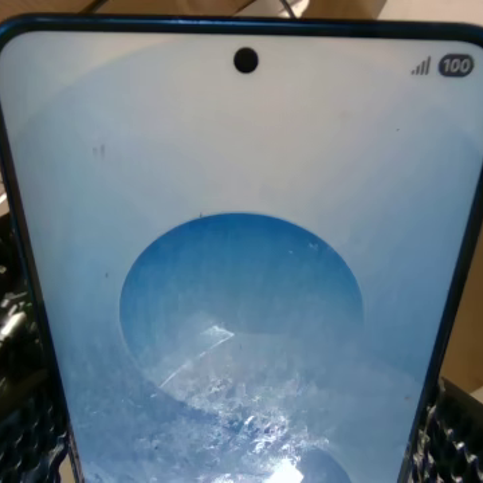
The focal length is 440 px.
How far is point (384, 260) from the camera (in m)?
0.074
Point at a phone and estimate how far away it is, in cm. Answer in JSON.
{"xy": [250, 160], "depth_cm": 6.8}
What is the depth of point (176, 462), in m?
0.093
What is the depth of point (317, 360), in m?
0.082
